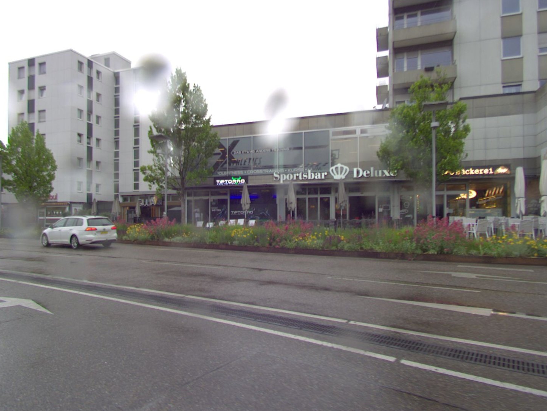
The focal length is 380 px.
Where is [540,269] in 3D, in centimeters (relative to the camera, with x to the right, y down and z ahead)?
(644, 151, 988)

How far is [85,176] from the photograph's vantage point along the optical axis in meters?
43.2

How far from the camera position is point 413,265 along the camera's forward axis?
424 inches

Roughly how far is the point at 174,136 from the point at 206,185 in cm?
478

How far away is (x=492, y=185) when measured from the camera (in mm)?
27143

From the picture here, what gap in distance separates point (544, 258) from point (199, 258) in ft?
31.5

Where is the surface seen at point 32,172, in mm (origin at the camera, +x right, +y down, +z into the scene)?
(-19339, -2560, 28779)

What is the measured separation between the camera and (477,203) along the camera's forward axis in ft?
97.0

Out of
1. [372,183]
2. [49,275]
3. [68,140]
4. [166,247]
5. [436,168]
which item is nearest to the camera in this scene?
[49,275]

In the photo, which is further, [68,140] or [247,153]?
[68,140]

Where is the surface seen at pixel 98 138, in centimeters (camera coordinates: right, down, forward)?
(-2180, -812, 4544)

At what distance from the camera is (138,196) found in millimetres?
41723

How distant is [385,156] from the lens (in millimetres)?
22639

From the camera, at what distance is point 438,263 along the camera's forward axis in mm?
11048

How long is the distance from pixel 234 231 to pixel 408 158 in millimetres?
10738

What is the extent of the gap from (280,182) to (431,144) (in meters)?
9.75

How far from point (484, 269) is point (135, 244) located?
1439cm

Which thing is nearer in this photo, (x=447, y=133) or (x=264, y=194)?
(x=447, y=133)

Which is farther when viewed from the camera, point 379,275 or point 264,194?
point 264,194

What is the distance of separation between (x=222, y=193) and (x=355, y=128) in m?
12.9

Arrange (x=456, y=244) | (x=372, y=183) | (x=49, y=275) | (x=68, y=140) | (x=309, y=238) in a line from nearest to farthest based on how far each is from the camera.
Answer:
(x=49, y=275)
(x=456, y=244)
(x=309, y=238)
(x=372, y=183)
(x=68, y=140)

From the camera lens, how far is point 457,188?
962 inches

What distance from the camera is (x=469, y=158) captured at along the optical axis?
23.3 meters
